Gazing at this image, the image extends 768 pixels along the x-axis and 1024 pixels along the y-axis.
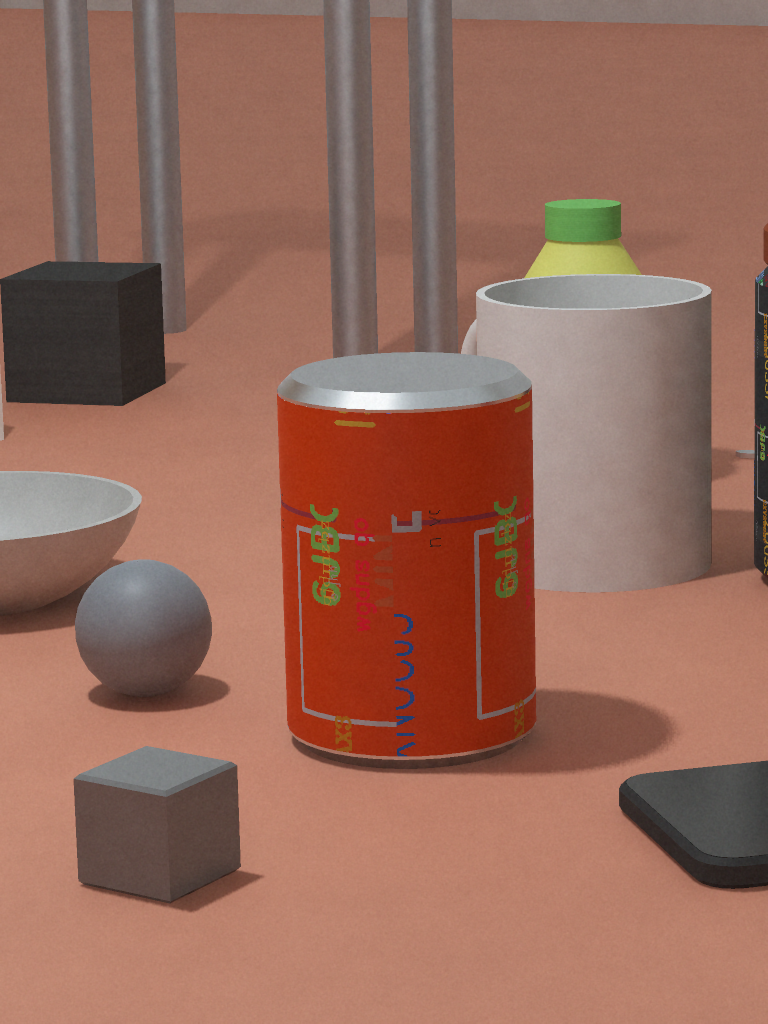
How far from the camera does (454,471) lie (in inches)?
33.66

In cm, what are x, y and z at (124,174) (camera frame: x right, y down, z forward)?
(-20.2, -26.3, 237.5)

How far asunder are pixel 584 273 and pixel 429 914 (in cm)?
47.2

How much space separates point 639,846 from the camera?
806 millimetres

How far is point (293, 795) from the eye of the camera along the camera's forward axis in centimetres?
85.5

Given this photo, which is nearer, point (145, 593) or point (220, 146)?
point (145, 593)

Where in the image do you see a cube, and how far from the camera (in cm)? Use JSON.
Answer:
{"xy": [83, 333], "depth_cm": 142.9}

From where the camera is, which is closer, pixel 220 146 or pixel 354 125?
pixel 354 125

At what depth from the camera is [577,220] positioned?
1186mm

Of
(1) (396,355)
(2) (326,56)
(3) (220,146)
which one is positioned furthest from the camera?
(3) (220,146)

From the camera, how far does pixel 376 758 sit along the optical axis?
0.873 metres

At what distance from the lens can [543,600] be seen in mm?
1060

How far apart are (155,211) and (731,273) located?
1.221 feet

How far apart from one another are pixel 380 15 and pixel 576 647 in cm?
325.3

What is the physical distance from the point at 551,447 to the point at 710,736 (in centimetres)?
18.8

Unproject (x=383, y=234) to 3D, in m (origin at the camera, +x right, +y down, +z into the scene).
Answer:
(0.000, -0.182, 1.999)

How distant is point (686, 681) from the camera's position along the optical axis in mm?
957

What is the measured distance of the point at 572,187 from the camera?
7.299 feet
